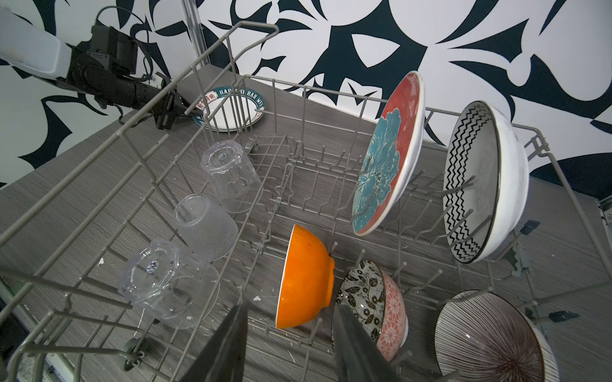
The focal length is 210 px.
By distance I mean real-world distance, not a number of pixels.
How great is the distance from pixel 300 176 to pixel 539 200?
502 millimetres

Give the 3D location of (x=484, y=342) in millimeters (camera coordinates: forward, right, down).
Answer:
(258, 229, 169)

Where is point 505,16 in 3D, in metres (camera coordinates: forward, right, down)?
(0.387, 0.382, -0.297)

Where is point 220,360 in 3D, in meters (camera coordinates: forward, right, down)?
(0.063, -0.022, 0.046)

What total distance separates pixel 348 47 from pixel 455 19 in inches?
8.69

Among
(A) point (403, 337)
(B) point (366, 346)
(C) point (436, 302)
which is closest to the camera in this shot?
(B) point (366, 346)

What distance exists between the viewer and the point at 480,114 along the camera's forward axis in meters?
0.29

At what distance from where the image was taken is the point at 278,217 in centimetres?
42.1

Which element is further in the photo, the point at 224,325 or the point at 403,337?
the point at 403,337

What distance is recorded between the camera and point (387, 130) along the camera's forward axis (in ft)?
1.17

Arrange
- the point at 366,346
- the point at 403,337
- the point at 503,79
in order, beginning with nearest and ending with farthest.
the point at 366,346 → the point at 403,337 → the point at 503,79

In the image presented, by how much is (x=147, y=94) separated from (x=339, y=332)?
0.57 meters

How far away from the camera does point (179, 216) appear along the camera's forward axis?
293mm

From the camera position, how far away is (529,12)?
371 millimetres

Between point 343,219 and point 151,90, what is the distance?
492mm

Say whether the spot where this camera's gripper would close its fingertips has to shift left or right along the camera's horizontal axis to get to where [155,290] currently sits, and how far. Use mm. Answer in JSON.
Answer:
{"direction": "left", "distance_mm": 146}

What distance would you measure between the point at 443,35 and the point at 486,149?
28.4 centimetres

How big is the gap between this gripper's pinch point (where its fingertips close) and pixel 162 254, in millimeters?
215

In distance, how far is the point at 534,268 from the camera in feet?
1.20

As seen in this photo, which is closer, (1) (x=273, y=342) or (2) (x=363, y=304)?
(2) (x=363, y=304)

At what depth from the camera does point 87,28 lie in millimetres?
525

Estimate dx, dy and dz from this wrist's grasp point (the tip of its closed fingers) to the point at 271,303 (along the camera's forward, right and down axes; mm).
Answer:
(237, -36, 110)

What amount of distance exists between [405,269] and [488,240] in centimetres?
15.9

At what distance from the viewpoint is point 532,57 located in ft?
1.31

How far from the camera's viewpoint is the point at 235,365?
69 mm

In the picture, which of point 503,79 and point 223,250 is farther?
point 503,79

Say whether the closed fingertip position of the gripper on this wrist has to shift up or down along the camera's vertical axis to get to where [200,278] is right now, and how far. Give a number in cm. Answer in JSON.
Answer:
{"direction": "down", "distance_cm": 5.1}
